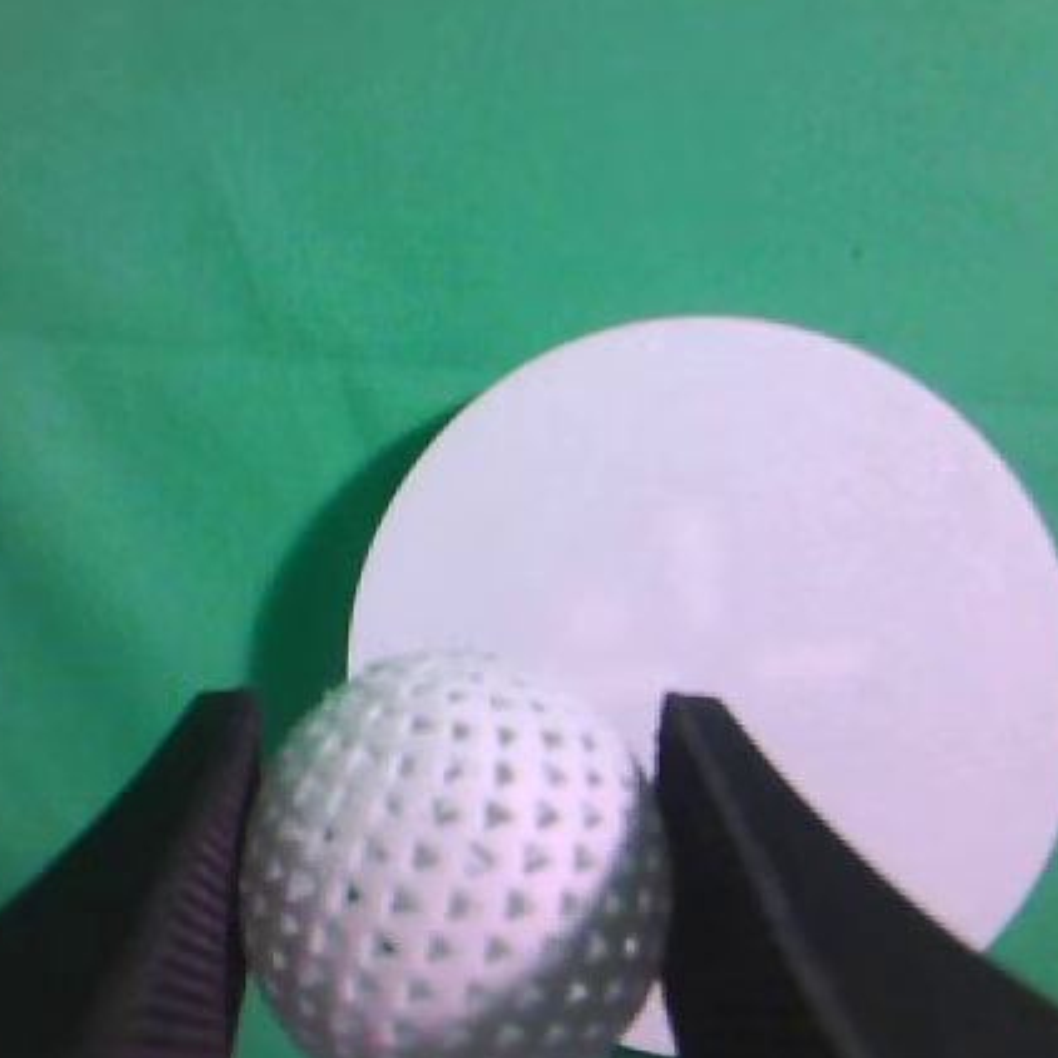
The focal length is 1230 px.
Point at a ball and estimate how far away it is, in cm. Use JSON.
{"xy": [457, 886], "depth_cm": 9.5}
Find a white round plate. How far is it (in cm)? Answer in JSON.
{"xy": [730, 510], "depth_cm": 21.2}
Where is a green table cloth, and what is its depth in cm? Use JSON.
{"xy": [83, 246], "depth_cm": 24.7}
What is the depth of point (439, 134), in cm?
23.9
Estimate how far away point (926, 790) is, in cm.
20.4
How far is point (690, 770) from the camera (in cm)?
10.2
